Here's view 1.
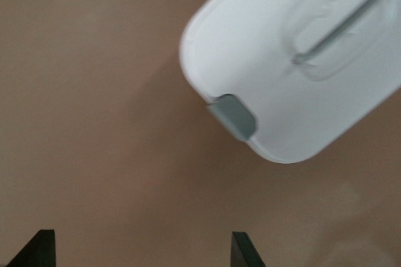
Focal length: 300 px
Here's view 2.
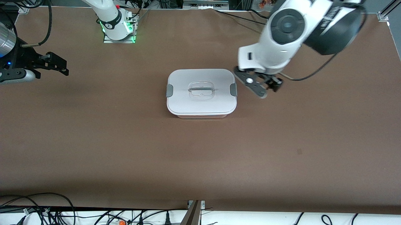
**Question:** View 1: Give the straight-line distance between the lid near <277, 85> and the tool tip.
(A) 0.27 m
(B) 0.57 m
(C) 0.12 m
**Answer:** (A)

